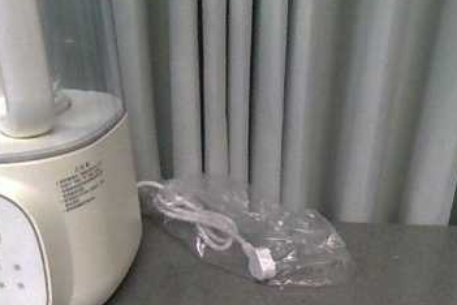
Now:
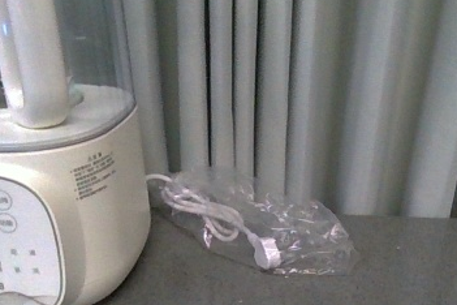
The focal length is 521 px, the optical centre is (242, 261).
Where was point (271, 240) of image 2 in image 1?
[266, 250]
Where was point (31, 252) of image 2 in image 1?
[16, 266]
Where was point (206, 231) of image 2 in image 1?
[199, 240]
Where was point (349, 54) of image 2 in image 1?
[346, 58]
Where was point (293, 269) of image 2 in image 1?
[288, 280]
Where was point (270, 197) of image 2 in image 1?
[265, 205]
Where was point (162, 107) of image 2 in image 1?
[153, 112]
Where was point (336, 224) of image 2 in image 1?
[333, 234]
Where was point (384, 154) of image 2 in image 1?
[382, 160]
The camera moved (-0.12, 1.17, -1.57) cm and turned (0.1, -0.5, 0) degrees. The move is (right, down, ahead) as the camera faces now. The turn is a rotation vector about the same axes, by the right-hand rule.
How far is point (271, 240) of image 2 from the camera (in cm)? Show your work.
In image 1: (266, 250)
Lens distortion: small
With the camera's turn undone = (266, 250) rotated by (-0.1, 0.5, 0) degrees = (271, 251)
Disparity in y = 251 − 240 = 11 px
Pixels from centre = 251 − 261 = -10 px
Depth = (focal length × move down − pixels from centre × move ahead) ÷ disparity = (521 × 1.17 − (-10) × (-1.57)) ÷ 11 = (609.57 − 15.7) ÷ 11 = 593.87 ÷ 11 = 54.0 cm
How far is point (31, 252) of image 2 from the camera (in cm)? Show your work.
In image 1: (16, 266)
Lens distortion: small
With the camera's turn undone = (16, 266) rotated by (-0.1, 0.5, 0) degrees = (21, 267)
Disparity in y = 267 − 252 = 15 px
Pixels from centre = 267 − 261 = 6 px
Depth = (focal length × move down − pixels from centre × move ahead) ÷ disparity = (521 × 1.17 − 6 × (-1.57)) ÷ 15 = (609.57 − (-9.42)) ÷ 15 = 618.99 ÷ 15 = 41.3 cm
